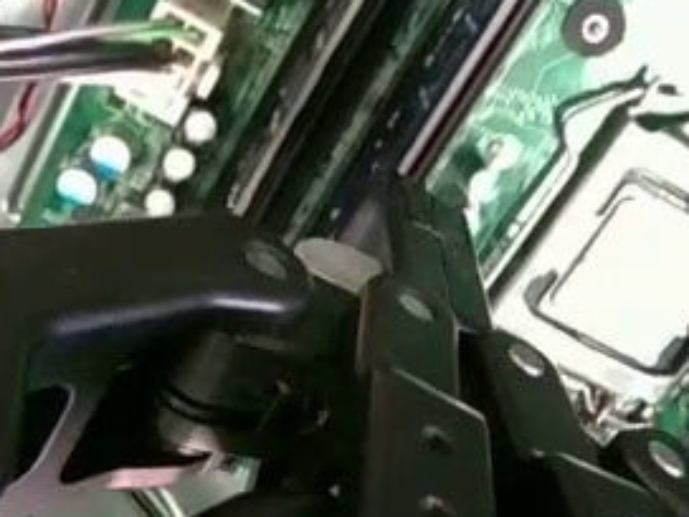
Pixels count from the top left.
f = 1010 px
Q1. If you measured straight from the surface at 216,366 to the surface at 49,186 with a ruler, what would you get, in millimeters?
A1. They're about 108 millimetres apart.

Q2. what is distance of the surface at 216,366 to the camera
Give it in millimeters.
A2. Estimated at 112 millimetres.

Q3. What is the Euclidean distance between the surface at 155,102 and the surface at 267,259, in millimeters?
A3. roughly 64 millimetres

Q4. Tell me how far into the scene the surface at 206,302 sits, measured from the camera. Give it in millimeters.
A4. I'd say 109 millimetres.

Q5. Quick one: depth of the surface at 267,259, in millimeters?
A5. 121 millimetres.

